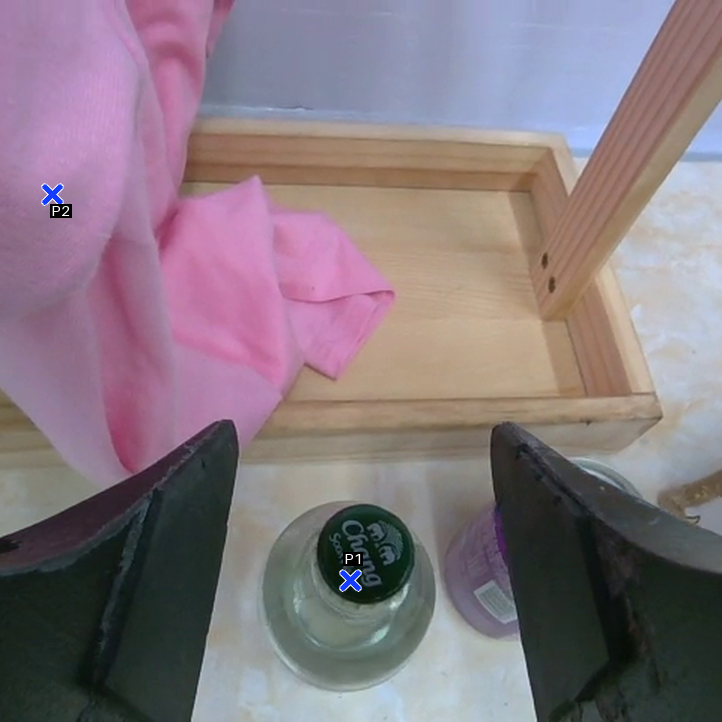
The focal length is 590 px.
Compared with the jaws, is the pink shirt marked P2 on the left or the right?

left

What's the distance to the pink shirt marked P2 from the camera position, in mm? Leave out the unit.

82

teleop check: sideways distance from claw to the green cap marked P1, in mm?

4 to the left

